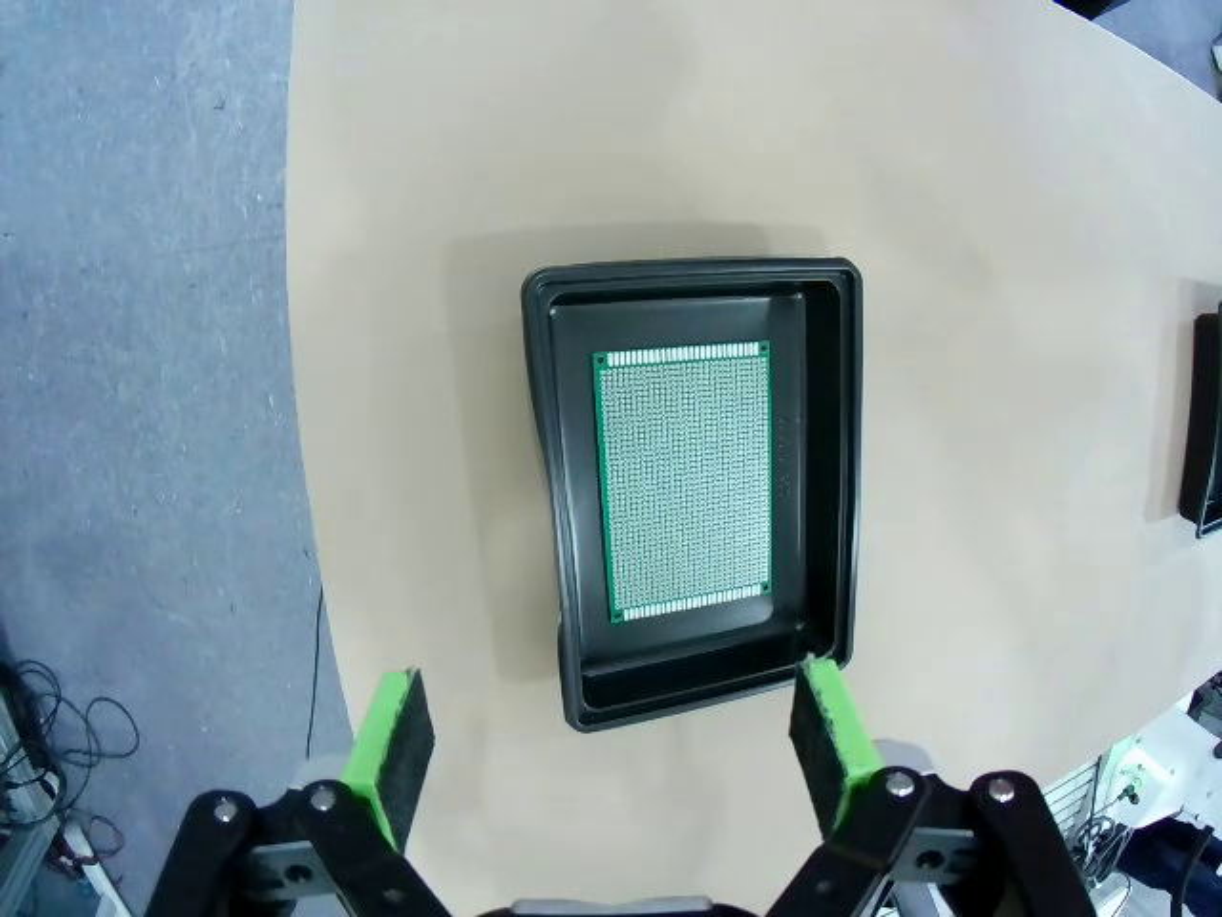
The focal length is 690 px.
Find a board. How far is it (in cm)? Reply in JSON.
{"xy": [686, 482], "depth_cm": 29.6}
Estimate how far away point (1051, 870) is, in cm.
6.9
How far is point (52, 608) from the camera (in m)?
1.00
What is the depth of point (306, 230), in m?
0.23
